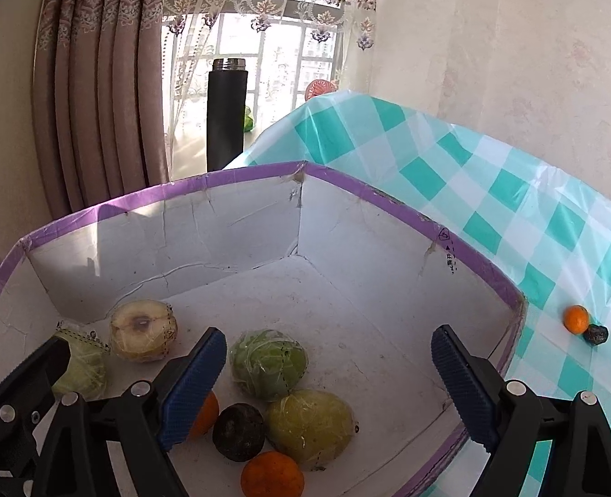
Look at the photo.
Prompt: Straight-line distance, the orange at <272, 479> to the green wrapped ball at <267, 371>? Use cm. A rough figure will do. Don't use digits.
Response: Eight centimetres

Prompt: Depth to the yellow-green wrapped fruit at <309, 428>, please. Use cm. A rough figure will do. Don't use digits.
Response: Fifteen centimetres

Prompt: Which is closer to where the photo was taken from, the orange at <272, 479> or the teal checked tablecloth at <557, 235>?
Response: The orange

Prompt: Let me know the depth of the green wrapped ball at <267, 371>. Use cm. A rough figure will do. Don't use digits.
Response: Eighteen centimetres

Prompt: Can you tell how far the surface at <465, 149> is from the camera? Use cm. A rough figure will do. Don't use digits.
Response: Forty-one centimetres

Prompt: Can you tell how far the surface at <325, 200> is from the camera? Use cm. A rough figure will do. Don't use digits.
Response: Twenty-eight centimetres

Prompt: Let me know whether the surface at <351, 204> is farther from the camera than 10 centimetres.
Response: Yes

